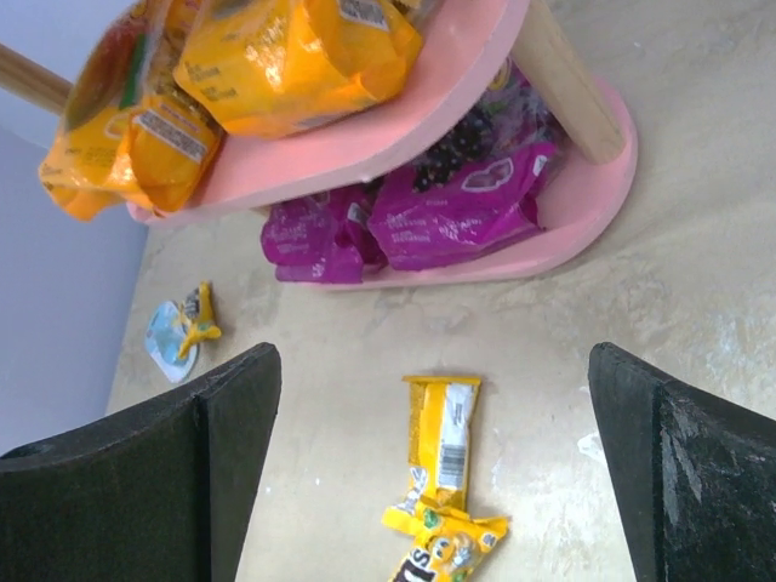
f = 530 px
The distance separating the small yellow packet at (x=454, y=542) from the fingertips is 10 inches.
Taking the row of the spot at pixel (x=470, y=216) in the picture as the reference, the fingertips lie below it.
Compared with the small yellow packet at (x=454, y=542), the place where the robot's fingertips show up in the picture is higher.
